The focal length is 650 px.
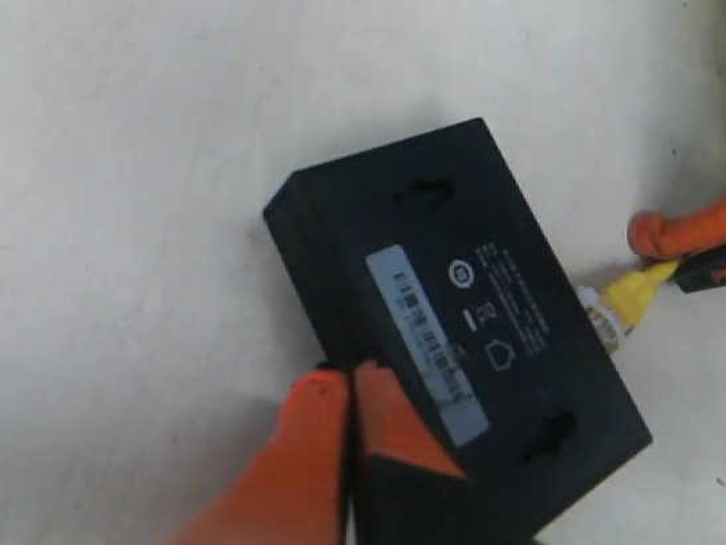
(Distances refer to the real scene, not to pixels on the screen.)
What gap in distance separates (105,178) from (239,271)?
1.26 inches

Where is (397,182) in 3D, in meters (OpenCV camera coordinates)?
(0.007, -0.017, 0.124)

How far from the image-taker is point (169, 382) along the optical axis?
0.122 metres

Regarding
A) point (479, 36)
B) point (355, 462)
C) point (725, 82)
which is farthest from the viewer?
point (725, 82)

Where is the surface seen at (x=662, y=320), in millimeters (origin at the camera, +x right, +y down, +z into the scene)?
(82, 13, 183)

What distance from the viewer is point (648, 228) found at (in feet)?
0.610

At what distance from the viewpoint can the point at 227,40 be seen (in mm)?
149

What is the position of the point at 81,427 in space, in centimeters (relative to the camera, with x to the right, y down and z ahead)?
(-4.8, 2.6, 11.2)

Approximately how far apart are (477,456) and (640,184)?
11.6cm

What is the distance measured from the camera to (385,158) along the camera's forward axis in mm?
125

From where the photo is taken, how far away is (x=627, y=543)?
157 millimetres

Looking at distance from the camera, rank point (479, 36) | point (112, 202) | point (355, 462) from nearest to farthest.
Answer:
point (355, 462)
point (112, 202)
point (479, 36)

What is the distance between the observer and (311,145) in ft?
0.489

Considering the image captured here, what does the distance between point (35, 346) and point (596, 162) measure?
15.2 centimetres

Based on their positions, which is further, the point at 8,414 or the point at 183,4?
the point at 183,4

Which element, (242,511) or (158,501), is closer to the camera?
(242,511)

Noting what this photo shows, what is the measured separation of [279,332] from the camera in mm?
133

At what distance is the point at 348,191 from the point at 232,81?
0.157ft

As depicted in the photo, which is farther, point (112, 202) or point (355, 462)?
point (112, 202)

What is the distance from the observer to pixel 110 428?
0.376ft

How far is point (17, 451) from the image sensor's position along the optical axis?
0.107 meters

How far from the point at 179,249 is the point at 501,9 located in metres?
0.122

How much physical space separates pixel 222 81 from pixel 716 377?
15.3cm
